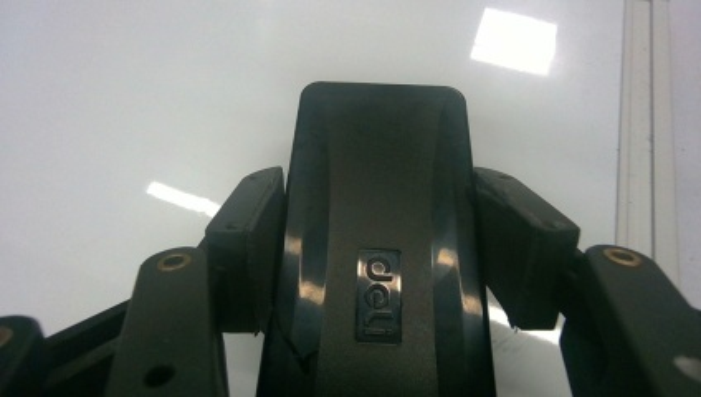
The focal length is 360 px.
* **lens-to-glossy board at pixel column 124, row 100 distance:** 6.0 in.
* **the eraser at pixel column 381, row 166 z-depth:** 3.7 in.
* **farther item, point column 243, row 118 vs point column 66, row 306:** Point column 243, row 118.
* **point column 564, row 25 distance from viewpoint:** 6.3 in.
